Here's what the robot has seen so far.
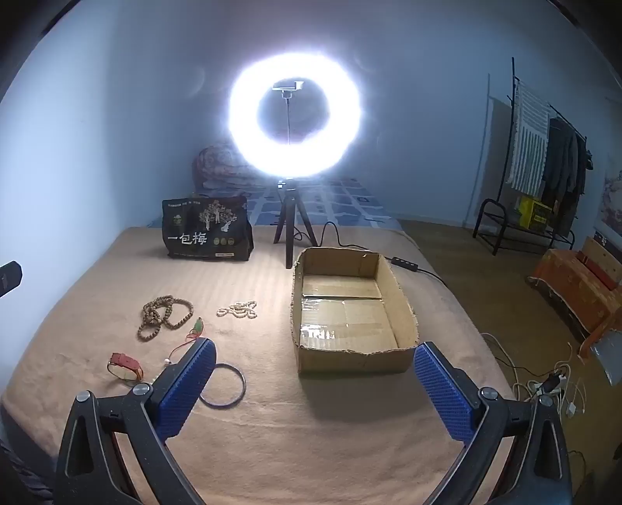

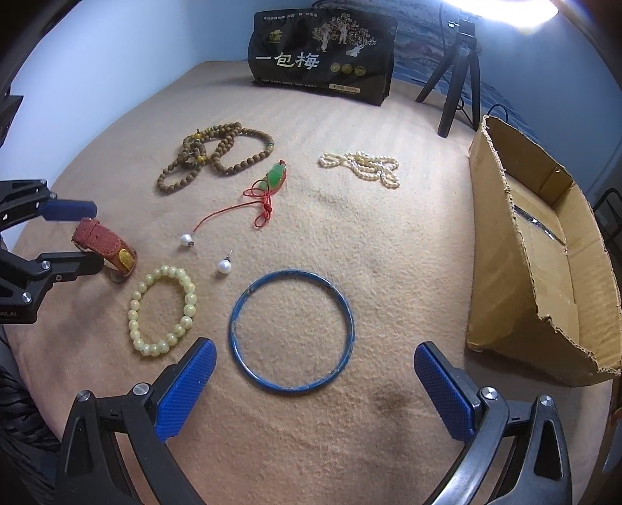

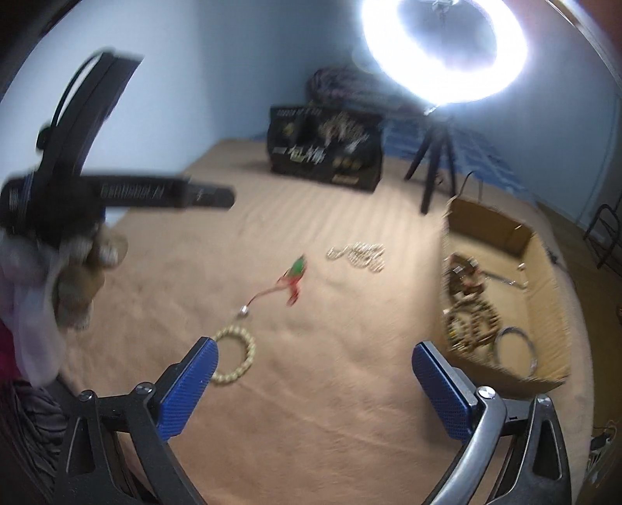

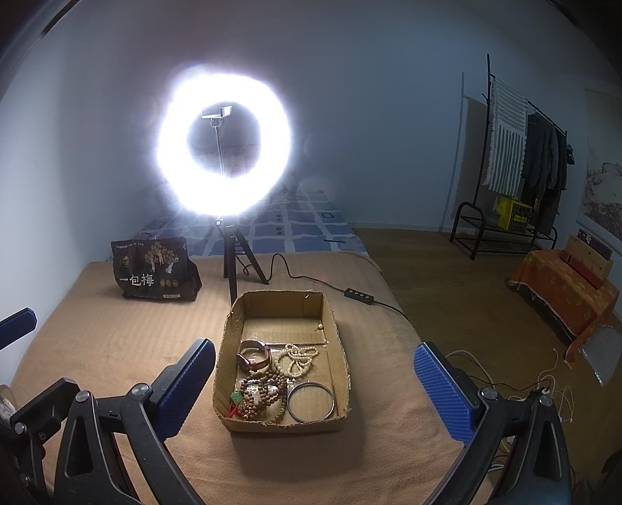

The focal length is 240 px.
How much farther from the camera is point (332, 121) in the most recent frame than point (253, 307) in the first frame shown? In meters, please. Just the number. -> 1.051
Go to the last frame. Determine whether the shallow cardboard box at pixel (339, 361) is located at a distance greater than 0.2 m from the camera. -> yes
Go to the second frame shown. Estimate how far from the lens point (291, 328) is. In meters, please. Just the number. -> 0.131
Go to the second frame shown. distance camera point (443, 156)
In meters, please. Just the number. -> 0.225
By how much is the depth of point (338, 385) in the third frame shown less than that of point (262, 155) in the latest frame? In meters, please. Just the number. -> 0.190
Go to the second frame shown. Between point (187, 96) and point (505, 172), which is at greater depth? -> point (187, 96)
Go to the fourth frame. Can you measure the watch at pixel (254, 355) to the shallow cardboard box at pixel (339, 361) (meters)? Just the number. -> 0.152
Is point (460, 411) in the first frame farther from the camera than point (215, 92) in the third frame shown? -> no
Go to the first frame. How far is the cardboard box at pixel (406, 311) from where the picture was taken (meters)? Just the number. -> 0.351
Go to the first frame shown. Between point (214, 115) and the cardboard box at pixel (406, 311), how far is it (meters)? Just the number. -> 1.676
